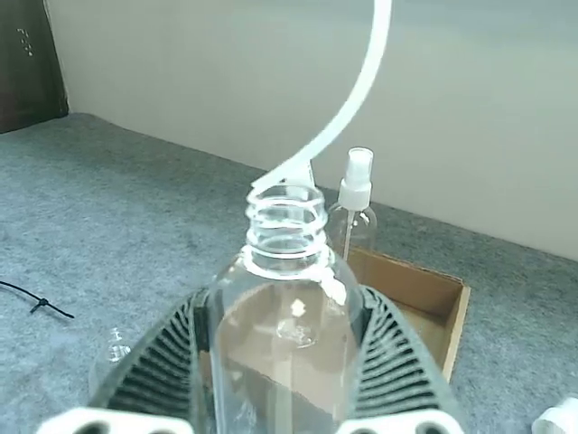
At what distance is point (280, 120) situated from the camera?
530 mm

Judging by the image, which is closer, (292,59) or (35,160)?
(292,59)

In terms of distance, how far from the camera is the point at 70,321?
318 millimetres

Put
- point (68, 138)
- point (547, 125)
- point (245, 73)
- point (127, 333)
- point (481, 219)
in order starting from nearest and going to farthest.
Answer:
point (127, 333) < point (547, 125) < point (481, 219) < point (245, 73) < point (68, 138)

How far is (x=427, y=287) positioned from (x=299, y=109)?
0.28 m

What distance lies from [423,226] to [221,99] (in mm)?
316

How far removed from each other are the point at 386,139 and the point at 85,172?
38.7 cm

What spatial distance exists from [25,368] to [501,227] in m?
0.46

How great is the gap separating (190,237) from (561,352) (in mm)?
347

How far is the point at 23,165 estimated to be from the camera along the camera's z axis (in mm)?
541

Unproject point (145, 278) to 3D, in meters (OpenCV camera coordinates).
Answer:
(-0.138, 0.055, 0.365)

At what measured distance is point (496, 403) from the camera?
27.9cm

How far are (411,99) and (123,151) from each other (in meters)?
0.41

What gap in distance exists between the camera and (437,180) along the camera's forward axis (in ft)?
1.53

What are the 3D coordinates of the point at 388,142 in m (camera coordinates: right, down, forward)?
(0.104, -0.087, 0.475)

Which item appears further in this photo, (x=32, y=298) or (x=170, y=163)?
(x=170, y=163)

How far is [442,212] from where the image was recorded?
1.578 ft

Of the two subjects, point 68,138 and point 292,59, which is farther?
point 68,138

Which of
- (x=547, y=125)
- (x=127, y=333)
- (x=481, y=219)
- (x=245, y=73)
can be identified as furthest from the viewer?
(x=245, y=73)

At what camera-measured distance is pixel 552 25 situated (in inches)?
14.01

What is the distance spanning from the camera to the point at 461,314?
0.959ft

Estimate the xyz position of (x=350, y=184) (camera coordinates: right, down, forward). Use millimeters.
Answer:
(36, -23, 286)

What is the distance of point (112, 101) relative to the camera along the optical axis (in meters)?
0.66
